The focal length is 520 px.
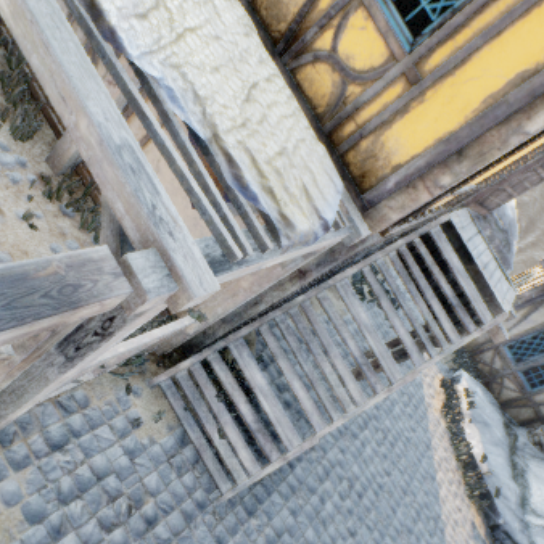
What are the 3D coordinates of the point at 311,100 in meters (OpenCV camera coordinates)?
(0.34, -1.62, 5.55)

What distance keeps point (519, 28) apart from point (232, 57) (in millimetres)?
2257

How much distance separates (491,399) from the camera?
15523 millimetres

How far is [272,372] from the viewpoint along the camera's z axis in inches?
327

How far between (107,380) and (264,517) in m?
2.83

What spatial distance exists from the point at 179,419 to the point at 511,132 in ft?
14.6

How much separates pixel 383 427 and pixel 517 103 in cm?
710

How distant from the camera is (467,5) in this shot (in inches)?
191

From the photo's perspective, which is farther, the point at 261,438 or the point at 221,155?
the point at 261,438

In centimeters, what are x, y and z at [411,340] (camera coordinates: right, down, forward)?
(194, 103, 760)

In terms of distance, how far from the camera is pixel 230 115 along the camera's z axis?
155 inches

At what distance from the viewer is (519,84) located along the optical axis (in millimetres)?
4787

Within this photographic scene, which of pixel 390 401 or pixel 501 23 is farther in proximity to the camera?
pixel 390 401

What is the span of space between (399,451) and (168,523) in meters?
6.32

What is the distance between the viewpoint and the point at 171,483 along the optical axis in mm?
5581

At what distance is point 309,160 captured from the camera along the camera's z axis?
15.6ft

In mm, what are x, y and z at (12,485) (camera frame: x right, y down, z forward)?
(-2381, 1940, 4198)

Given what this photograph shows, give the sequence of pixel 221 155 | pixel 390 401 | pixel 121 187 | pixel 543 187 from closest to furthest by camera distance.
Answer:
pixel 121 187, pixel 221 155, pixel 390 401, pixel 543 187

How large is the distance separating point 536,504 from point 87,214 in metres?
12.4

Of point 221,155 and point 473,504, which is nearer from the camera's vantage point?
point 221,155

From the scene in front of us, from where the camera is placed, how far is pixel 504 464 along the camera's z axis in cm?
1330

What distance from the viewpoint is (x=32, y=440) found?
4.58 m

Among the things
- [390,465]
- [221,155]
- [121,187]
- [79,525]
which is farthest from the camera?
[390,465]
